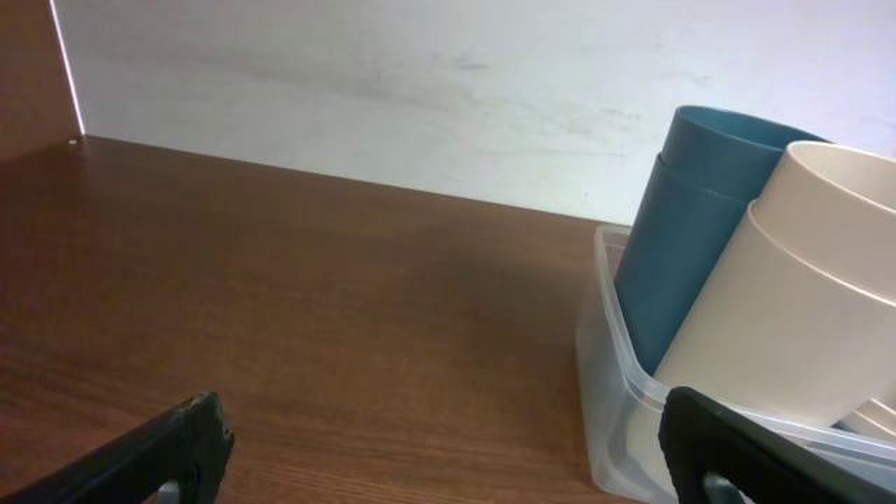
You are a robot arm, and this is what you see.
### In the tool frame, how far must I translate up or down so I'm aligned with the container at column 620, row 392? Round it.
down by 10 cm

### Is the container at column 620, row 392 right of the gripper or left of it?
right

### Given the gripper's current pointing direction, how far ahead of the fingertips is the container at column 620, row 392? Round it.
11 cm

